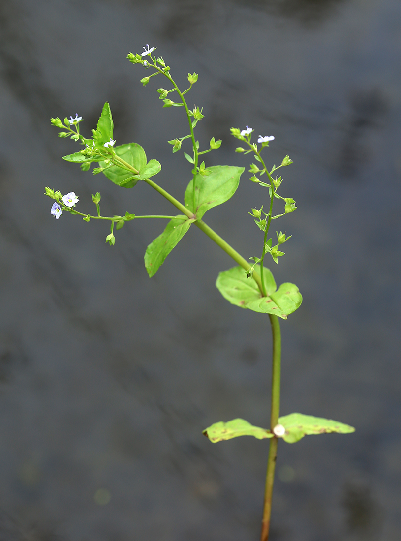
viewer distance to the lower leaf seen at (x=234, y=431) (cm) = 23.9
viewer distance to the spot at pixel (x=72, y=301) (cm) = 30.0
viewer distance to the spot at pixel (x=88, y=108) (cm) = 31.5
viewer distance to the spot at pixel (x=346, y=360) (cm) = 29.1
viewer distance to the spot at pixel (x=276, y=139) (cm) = 31.5
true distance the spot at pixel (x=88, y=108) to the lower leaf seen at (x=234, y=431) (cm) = 15.6
